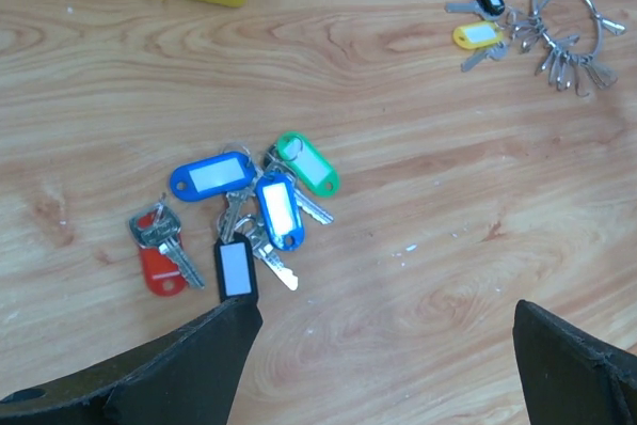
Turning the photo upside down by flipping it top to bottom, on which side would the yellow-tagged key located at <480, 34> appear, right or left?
right
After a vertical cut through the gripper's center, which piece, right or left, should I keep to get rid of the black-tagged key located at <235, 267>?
right
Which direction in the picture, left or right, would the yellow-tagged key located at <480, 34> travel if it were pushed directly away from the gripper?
right
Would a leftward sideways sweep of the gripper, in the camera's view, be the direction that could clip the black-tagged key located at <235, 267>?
yes
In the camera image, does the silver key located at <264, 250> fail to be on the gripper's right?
yes
